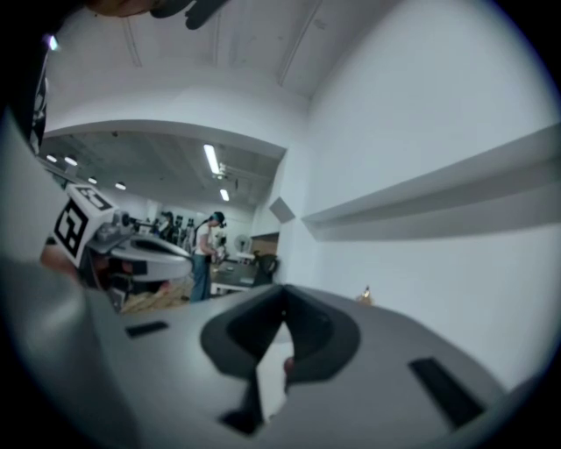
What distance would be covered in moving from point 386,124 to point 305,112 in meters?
1.213

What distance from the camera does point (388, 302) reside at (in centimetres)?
37.1

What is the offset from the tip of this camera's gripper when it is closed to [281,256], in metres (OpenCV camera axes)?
(-0.017, 0.237, 0.973)

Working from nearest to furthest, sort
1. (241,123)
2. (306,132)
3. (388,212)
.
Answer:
(388,212) < (241,123) < (306,132)

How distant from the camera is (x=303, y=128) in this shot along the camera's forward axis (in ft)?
3.759

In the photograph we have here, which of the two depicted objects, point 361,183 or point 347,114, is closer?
point 361,183

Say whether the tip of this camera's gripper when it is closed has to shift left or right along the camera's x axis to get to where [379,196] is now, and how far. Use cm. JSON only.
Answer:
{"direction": "right", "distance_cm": 34.9}

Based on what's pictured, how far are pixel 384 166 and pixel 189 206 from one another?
5.935 m

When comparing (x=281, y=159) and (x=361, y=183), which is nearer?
(x=361, y=183)

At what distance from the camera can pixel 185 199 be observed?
4531 mm

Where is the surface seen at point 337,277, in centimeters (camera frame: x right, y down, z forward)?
(29.5, 31.4, 68.1)

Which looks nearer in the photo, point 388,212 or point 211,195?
point 388,212

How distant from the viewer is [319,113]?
93.9cm

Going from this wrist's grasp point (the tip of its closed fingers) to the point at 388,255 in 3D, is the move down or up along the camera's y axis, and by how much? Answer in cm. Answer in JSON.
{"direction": "down", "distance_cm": 8.0}

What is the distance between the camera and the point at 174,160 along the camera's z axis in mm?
2932

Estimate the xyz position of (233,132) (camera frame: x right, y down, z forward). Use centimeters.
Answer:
(-41.5, -72.4, 91.0)

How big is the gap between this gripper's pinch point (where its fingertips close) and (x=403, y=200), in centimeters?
55.2

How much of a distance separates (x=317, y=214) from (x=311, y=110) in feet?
3.942

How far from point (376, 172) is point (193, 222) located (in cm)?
576.9

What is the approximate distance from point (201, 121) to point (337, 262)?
56.82 inches

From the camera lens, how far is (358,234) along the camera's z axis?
60.3 centimetres

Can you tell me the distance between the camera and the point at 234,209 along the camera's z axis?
5242 mm

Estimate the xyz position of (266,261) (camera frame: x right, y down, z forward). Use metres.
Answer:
(-0.155, 0.332, 1.063)

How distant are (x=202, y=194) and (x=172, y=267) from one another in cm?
580.3

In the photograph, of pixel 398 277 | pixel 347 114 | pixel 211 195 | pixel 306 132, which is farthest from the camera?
pixel 211 195

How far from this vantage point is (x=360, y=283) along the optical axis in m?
0.524

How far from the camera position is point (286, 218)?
112.1cm
